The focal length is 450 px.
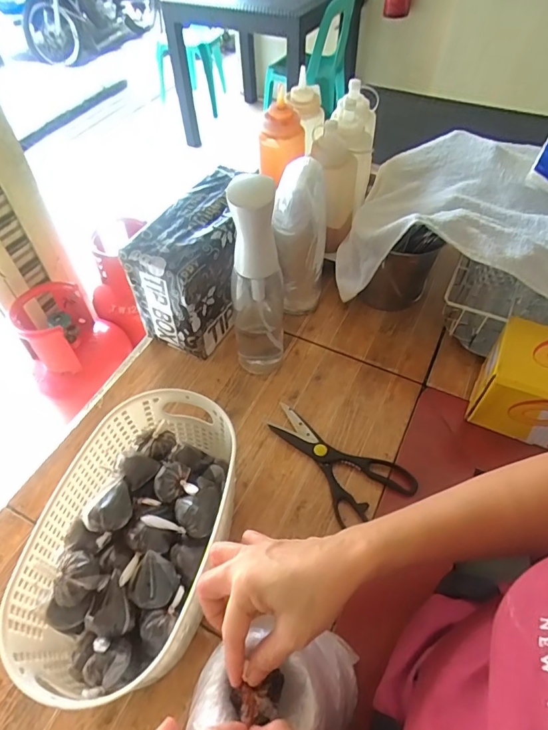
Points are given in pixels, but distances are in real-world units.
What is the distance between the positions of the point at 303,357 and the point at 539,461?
0.362 metres

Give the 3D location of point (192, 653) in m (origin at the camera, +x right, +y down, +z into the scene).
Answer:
(-0.081, 0.286, 0.443)

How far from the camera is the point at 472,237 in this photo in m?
0.568

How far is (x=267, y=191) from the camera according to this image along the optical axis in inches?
17.62

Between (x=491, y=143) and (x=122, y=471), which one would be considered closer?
(x=122, y=471)

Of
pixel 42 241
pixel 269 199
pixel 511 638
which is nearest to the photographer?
pixel 511 638

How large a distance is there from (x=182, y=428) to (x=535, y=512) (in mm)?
373

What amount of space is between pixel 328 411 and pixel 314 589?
326 mm

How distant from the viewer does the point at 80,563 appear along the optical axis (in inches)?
15.99

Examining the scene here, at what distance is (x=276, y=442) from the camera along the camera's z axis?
58.8 centimetres

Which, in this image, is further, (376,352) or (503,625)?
(376,352)

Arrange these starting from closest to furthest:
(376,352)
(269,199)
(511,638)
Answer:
(511,638)
(269,199)
(376,352)

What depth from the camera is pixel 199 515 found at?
43.6 cm

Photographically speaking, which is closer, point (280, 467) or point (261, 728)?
point (261, 728)

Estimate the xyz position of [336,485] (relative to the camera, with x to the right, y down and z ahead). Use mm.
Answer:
(76, 146, 545)

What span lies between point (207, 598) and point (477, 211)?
589 mm

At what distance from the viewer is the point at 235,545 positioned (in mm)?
374

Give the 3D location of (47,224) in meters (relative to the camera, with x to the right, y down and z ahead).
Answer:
(-0.691, -0.429, 1.364)

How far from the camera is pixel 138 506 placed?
1.531 feet

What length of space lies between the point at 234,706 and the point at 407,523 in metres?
0.190

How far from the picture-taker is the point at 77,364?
1244mm

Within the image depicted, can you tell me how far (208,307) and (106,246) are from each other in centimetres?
95.7

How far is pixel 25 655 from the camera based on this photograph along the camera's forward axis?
0.362m
